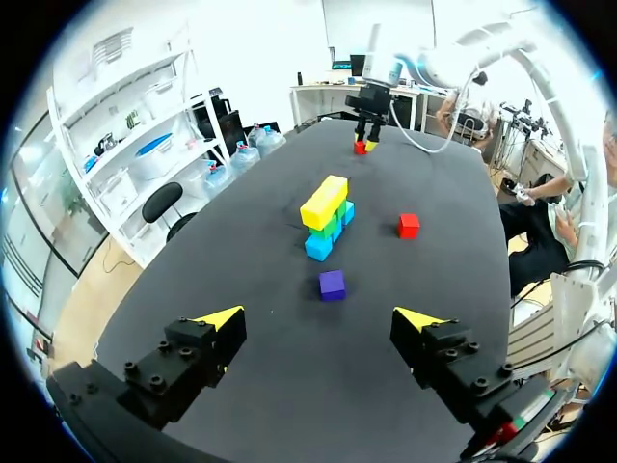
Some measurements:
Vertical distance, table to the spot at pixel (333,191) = 88 mm.
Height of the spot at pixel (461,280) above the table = 0 mm.
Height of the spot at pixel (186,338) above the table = 194 mm.
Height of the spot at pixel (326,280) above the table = 28 mm.
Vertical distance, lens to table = 261 mm.
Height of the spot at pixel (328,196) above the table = 88 mm.
